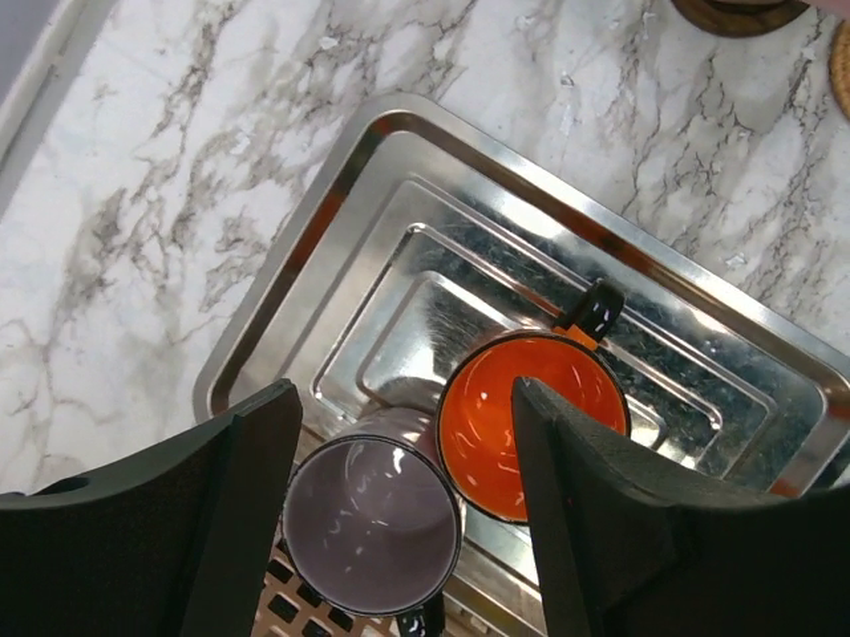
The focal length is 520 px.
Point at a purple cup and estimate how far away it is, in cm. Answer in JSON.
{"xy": [373, 523], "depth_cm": 33.1}
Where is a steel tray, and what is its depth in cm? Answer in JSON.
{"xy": [429, 242], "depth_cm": 32.4}
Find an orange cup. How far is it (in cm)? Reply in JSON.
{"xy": [476, 445], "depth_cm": 25.1}
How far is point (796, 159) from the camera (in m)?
0.294
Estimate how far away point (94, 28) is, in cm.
35.1
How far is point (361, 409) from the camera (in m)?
0.335
